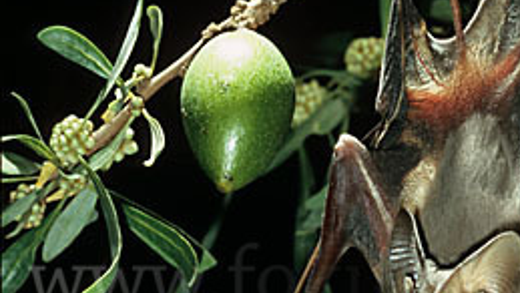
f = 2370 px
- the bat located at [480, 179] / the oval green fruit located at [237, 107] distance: 55 mm
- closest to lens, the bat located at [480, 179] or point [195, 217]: The bat located at [480, 179]
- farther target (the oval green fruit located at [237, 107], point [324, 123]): Point [324, 123]
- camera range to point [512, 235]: 477 mm
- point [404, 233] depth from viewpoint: 478 mm
